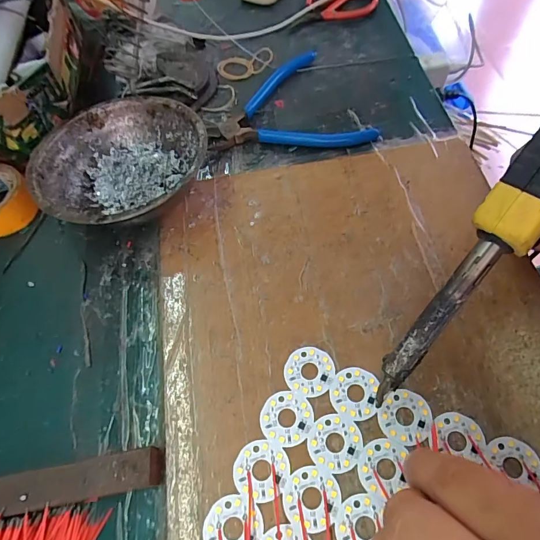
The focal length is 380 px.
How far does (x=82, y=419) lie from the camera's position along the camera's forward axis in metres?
0.236

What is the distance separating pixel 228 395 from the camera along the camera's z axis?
229 mm

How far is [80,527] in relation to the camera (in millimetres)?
204

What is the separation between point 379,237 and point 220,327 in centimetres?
13.2

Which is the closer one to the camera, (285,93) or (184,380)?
(184,380)

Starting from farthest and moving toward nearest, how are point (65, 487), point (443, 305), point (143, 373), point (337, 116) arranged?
point (337, 116)
point (143, 373)
point (65, 487)
point (443, 305)

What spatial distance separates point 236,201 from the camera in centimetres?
30.9

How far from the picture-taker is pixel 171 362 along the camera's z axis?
244 mm

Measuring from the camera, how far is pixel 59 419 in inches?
9.37

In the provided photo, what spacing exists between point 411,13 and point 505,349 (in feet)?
1.679

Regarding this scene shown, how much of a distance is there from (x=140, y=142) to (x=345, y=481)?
0.303m

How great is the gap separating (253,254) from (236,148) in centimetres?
11.3

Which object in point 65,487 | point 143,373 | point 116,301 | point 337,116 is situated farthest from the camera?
point 337,116

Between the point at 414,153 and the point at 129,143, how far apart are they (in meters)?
0.242

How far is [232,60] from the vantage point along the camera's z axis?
39.5 centimetres

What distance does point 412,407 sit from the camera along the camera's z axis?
21.2 centimetres

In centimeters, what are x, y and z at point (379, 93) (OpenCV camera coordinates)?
(10.6, -16.8, 36.4)

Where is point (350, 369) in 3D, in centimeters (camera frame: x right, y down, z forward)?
(5.1, 6.2, 22.8)

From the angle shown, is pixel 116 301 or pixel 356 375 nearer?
pixel 356 375

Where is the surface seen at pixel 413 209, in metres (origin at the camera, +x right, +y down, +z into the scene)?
(0.111, -0.046, 0.285)

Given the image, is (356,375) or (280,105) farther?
(280,105)

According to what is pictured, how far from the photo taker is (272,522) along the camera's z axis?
0.193 metres

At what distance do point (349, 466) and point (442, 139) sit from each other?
278 millimetres
